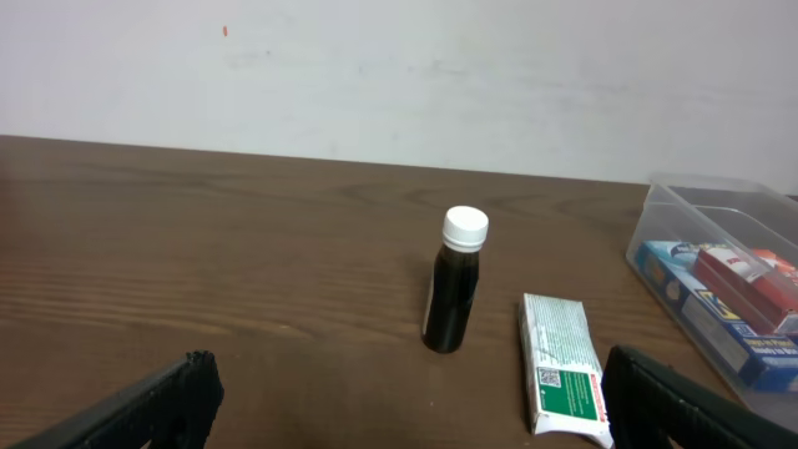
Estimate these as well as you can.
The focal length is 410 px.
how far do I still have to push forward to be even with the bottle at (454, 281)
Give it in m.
For the fingertips to be even with the bottle at (454, 281), the arm must advance 0.166m.

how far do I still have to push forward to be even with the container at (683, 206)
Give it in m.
For the fingertips to be even with the container at (683, 206), the arm must advance 0.258m.

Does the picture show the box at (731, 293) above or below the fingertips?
In the picture, the box at (731, 293) is above the fingertips.

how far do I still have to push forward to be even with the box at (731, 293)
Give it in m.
For the fingertips to be even with the box at (731, 293), the arm must advance 0.186m.

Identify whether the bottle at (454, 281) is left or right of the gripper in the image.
Relative to the gripper, the bottle at (454, 281) is on the right.

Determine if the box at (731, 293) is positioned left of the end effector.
no

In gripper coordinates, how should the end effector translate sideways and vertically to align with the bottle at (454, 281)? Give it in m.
To line the gripper up with the bottle at (454, 281) in its own frame, it should move 0.037m to the right and 0.087m down.

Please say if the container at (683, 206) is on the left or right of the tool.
With the gripper as reference, the container at (683, 206) sits to the right.

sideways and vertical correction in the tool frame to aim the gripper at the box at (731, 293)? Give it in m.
The sideways and vertical offset from the gripper's axis to the box at (731, 293) is 0.256m to the right and 0.112m down.

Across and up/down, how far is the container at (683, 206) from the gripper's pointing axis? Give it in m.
The alignment correction needed for the container at (683, 206) in the gripper frame is 0.250m to the right and 0.070m down.

